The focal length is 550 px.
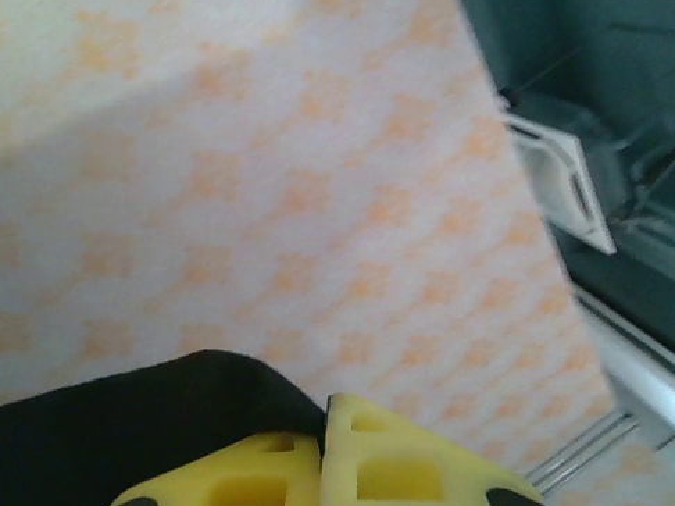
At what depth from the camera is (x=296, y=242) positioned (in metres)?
0.565

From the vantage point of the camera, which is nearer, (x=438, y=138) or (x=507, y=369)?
(x=438, y=138)

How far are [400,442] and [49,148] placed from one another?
1.465 feet

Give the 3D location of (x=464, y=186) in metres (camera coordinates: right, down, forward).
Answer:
(0.140, -0.073, 0.607)

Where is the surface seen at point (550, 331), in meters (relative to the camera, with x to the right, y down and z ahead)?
(0.301, 0.110, 0.788)

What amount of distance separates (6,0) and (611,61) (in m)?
3.045

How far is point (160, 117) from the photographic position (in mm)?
453

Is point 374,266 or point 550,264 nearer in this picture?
point 374,266

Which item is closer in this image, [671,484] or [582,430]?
[671,484]

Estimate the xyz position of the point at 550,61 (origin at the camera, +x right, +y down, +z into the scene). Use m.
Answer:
(1.213, -1.089, 3.095)

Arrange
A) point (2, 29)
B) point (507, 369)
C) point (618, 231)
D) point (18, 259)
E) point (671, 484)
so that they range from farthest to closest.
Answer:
point (618, 231) → point (671, 484) → point (507, 369) → point (18, 259) → point (2, 29)

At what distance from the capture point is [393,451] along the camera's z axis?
0.075 metres

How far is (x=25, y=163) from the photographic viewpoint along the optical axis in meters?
0.432

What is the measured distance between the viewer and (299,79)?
48.1cm

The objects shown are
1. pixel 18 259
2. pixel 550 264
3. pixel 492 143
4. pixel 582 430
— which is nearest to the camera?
pixel 18 259

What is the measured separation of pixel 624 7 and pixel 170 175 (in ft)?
8.846

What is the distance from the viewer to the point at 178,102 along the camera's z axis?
453 mm

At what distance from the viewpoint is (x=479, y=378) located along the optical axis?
78.3cm

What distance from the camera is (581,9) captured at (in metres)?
2.724

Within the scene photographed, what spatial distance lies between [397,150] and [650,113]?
281.6 cm

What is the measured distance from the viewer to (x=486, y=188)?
0.620 meters

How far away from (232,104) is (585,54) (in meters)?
2.997

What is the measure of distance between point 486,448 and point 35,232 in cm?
72.1
